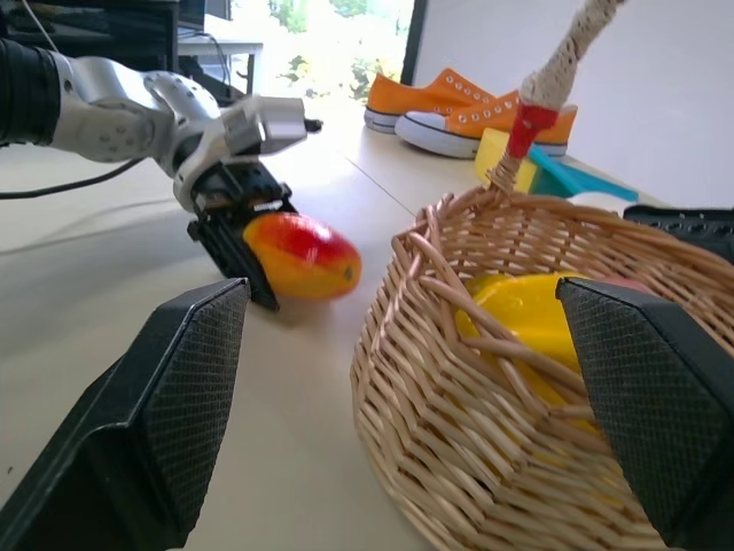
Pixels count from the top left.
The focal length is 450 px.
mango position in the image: (x=304, y=256)
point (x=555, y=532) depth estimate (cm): 15
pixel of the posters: not in view
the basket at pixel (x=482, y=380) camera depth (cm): 15
